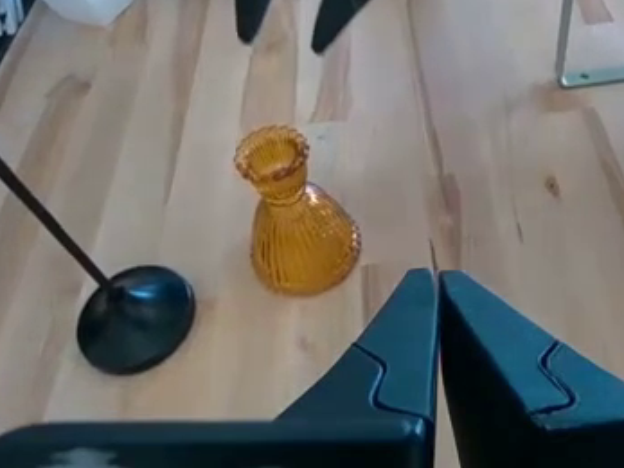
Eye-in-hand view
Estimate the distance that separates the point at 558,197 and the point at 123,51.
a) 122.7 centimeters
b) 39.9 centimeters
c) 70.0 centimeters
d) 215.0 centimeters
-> b
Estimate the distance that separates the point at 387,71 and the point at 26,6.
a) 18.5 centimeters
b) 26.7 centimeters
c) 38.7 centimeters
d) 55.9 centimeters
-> c
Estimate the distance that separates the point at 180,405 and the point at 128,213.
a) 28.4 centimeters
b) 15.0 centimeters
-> b
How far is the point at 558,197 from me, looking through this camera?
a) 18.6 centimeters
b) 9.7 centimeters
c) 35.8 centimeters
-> c
